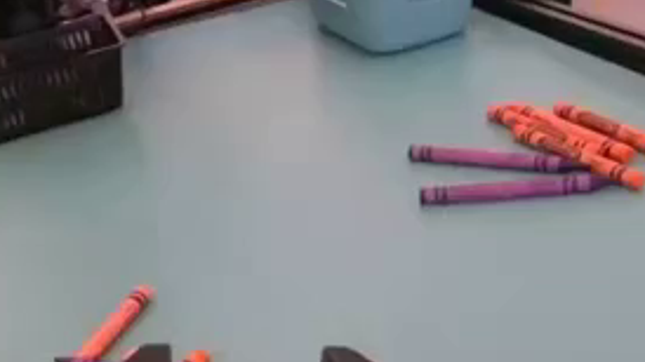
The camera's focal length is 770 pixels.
Prompt: From where the camera stands, is point (413, 212) or point (288, 10) closer?
Response: Point (413, 212).

Prompt: From where the camera stands, is point (64, 257) or point (191, 43) closer?
Response: Point (64, 257).

Prompt: From where the camera stands, is point (333, 325) or point (318, 243) closer?
Response: Point (333, 325).

Prompt: For this image, is point (314, 10) less than 0.3 m away from the camera?
Response: No.

Prompt: Give the 3D distance separating point (413, 212) and point (191, 43). I need it in meters.
Response: About 0.378 m.

